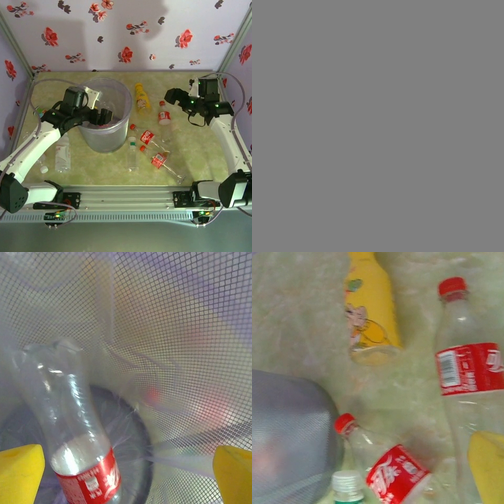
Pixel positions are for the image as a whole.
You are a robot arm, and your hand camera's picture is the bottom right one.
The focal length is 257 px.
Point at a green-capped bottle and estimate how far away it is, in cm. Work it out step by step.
Pixel: (346, 484)
Edge pixels: (332, 486), (363, 486)
Span in the image = 363 - 332 = 31 px
True span ≈ 4.0 cm
Depth = focal length * true span / span in the image = 257 * 4.0 / 31 = 33.2 cm
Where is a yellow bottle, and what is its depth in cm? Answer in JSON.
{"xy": [370, 314], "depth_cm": 30.8}
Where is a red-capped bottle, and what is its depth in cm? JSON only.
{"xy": [468, 366], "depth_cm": 24.1}
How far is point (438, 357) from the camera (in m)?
0.270
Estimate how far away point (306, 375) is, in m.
0.462
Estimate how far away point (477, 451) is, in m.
0.086
